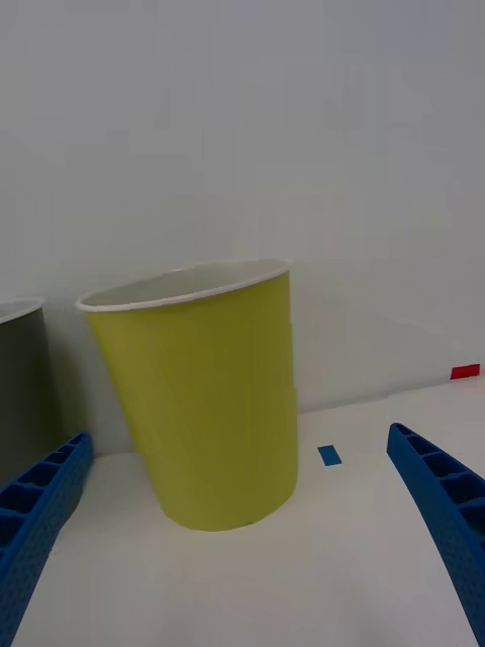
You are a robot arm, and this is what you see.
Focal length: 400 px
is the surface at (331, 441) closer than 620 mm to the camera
Yes.
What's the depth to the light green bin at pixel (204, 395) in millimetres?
Approx. 328 mm.
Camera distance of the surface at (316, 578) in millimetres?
Approx. 309 mm.
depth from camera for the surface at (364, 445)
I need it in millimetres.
Approx. 467 mm.
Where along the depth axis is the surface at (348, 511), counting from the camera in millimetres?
Approx. 371 mm.
